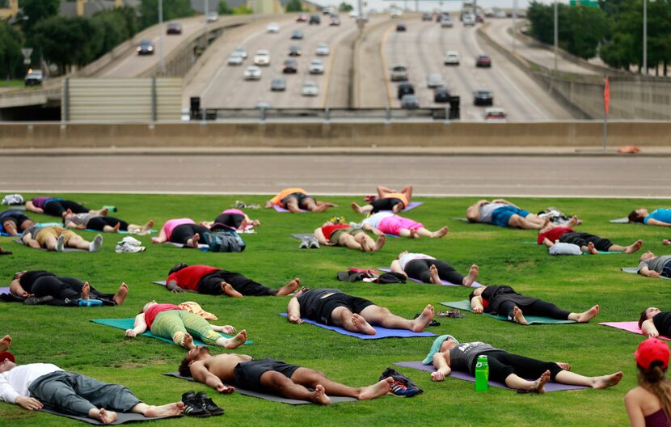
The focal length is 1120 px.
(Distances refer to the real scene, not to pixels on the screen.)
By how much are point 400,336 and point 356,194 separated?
56.1 feet

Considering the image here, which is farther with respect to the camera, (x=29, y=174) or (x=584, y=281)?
(x=29, y=174)

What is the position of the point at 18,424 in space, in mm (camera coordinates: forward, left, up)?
(8812, 2487, -1661)

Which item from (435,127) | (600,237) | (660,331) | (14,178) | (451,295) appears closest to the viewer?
(660,331)

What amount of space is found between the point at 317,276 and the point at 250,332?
4132 mm

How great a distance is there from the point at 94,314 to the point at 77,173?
2249 cm

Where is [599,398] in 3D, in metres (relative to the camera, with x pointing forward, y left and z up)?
(9.55, -2.25, -1.57)

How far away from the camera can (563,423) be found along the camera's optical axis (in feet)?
28.8

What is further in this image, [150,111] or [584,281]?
[150,111]

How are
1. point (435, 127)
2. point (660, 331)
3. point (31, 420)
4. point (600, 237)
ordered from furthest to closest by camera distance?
point (435, 127) > point (600, 237) > point (660, 331) > point (31, 420)

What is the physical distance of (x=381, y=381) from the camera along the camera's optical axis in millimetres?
9703

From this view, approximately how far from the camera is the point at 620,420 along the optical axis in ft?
28.9

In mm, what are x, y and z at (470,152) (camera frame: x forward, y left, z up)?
(40344, -4871, 2195)

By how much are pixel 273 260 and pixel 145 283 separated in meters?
2.78

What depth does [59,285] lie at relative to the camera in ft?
46.1

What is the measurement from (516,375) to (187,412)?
2972mm

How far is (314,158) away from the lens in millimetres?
40031

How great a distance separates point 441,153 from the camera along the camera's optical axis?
40375 mm

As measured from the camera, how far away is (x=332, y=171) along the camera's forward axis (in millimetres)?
35719

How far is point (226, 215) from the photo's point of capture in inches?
845

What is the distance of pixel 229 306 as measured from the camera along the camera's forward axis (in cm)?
1423

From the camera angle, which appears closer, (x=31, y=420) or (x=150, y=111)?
(x=31, y=420)

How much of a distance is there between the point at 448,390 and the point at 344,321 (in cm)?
279
